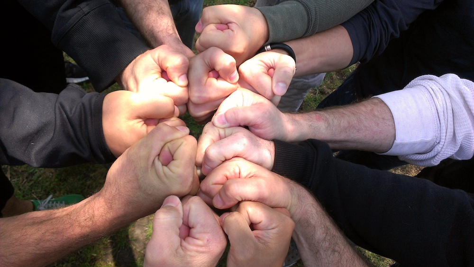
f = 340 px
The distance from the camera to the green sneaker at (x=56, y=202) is 46.9 in.
